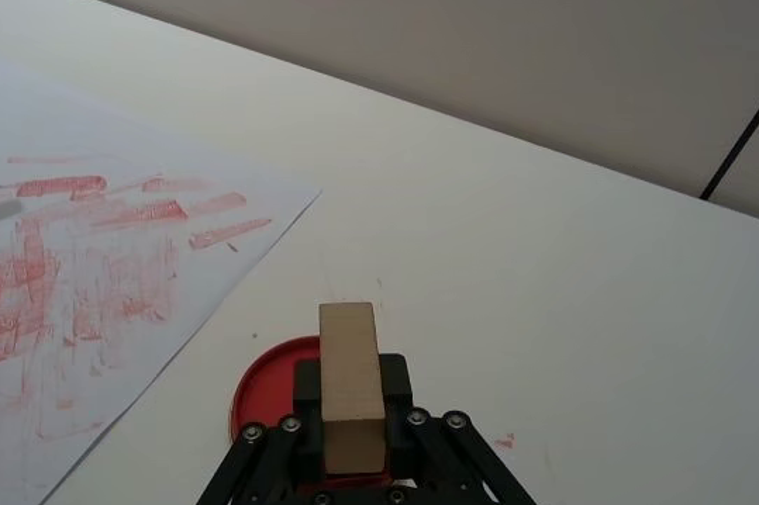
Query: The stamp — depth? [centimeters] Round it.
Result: Looks like 15 cm.
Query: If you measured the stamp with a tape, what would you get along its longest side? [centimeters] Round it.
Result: Somewhere around 5 cm.
